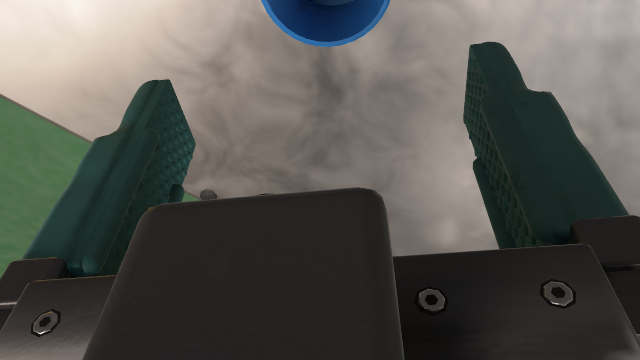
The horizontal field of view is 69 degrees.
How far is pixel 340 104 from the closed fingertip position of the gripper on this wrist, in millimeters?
207

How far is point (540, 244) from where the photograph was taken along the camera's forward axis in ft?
0.31

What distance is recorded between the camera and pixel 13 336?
7.4 centimetres

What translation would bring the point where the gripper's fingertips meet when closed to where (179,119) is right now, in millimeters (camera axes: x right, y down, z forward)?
(-47, 7, 1)

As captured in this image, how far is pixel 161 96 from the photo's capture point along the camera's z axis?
0.14m

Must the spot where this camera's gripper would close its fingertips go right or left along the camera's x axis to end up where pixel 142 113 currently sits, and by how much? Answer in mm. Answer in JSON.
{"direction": "left", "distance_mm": 53}

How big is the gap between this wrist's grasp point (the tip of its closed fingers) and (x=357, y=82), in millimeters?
197

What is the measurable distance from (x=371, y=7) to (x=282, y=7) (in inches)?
2.04

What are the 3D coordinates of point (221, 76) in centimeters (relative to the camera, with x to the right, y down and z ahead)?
(-7.4, -7.8, 35.1)

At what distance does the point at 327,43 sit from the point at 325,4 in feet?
0.17

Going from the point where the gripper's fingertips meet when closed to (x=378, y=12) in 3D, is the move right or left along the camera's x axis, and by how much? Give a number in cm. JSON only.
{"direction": "right", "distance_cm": 3.2}

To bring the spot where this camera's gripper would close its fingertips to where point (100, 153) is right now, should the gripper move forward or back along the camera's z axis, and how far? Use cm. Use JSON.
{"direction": "back", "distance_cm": 3.2}

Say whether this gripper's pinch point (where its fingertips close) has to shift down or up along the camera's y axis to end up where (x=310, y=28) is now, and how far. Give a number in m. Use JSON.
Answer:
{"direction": "up", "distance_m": 0.063}

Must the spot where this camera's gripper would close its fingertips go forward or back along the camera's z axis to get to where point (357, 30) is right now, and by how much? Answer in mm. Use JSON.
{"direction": "forward", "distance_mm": 108}

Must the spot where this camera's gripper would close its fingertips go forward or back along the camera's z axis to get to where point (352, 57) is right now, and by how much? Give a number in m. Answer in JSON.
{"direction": "forward", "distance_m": 0.176}

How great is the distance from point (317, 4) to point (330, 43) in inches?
2.02

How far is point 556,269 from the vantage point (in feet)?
0.23

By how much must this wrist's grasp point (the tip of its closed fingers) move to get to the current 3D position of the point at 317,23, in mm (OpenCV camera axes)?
(-2, -68, 127)

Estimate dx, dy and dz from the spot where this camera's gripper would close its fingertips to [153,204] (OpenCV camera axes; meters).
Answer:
(-0.047, 0.034, -0.024)

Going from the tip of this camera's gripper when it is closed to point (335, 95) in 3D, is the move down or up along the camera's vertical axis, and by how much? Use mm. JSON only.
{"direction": "up", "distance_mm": 37}
